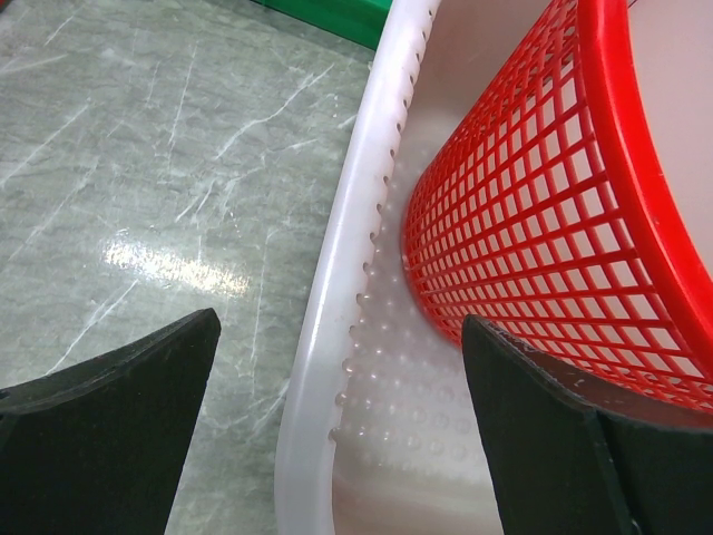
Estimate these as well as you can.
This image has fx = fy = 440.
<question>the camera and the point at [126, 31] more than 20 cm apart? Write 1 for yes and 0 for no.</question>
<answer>1</answer>
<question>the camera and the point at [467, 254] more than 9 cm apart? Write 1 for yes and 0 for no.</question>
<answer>1</answer>
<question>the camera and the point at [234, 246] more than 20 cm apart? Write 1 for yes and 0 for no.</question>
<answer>1</answer>
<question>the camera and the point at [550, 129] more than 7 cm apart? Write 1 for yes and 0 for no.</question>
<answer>1</answer>
